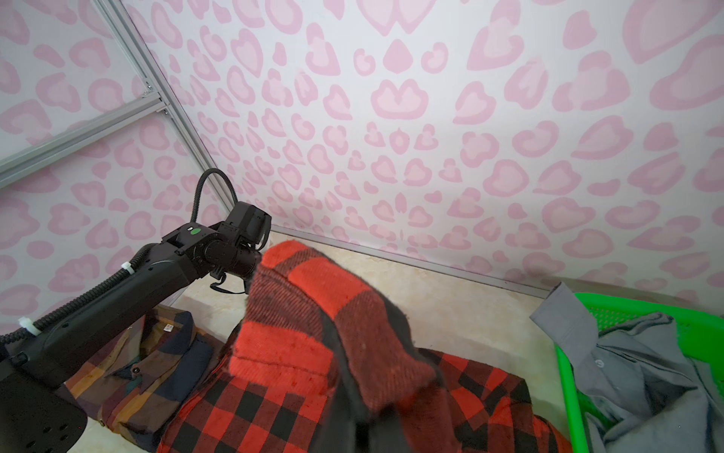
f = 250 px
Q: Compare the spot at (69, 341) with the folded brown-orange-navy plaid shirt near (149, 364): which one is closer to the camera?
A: The spot at (69, 341).
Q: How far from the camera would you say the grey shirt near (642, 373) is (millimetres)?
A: Approx. 388 millimetres.
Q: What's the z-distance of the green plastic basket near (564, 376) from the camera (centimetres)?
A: Approx. 36.6 centimetres.
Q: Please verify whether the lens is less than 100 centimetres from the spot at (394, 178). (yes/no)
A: Yes.
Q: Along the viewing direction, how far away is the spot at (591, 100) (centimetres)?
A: Approx. 33.8 centimetres.
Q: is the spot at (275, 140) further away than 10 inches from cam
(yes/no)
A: Yes.
